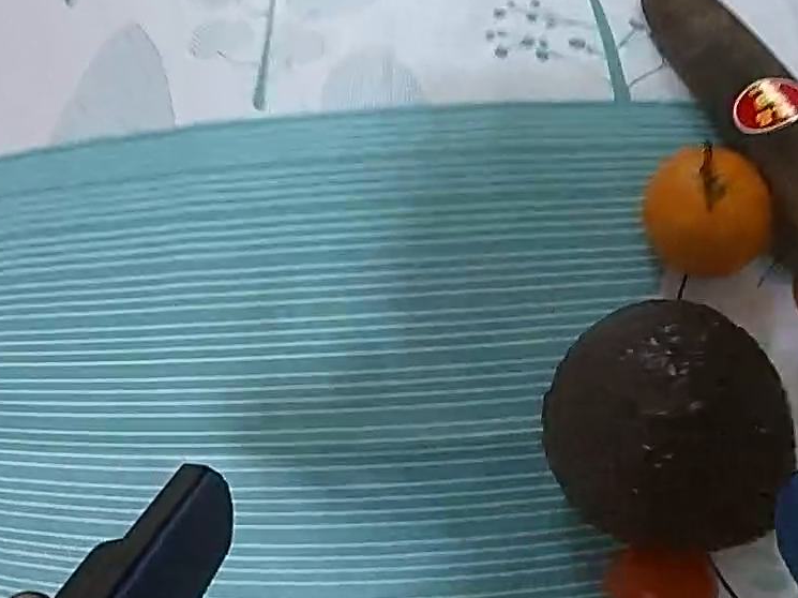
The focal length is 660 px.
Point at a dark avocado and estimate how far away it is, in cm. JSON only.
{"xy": [669, 443], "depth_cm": 13.4}
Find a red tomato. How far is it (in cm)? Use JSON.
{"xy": [663, 593], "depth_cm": 15.3}
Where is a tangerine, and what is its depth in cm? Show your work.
Location: (705, 202)
Endpoints: (706, 144), (706, 277)
Size in the image = 277 - 144 = 133 px
Physical size ~ 3.9 cm
Distance from the camera = focal length * physical size / size in the image = 660 * 3.9 / 133 = 19.4 cm
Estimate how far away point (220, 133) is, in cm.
20.8
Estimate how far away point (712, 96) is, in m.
0.203
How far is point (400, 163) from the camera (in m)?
0.209
